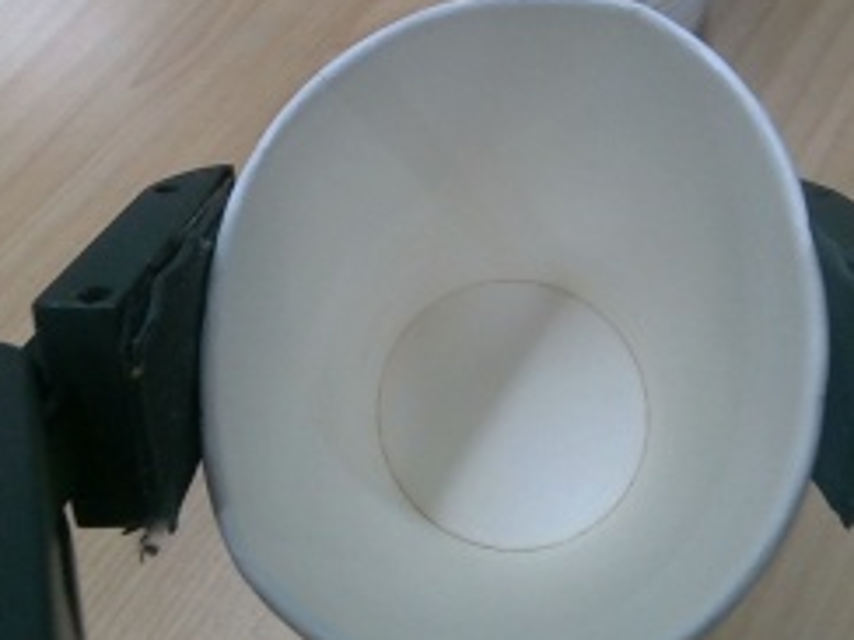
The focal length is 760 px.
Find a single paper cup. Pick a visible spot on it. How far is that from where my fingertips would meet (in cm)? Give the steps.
Where the fingertips would meet: at (505, 244), depth ≈ 11.2 cm
Single paper cup: at (516, 337), depth ≈ 12.9 cm
Forward = object depth - fingertip depth = 12.9 - 11.2 = 1.7 cm
Right of the fingertips ≈ 0.3 cm
Down from the fingertips ≈ 1.6 cm
Straight-line distance = √(forward² + right² + down²) = √(1.7² + 0.3² + 1.6²) = 2.4 cm
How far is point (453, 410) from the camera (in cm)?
12.5
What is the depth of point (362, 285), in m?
0.115
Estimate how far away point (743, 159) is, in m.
0.090
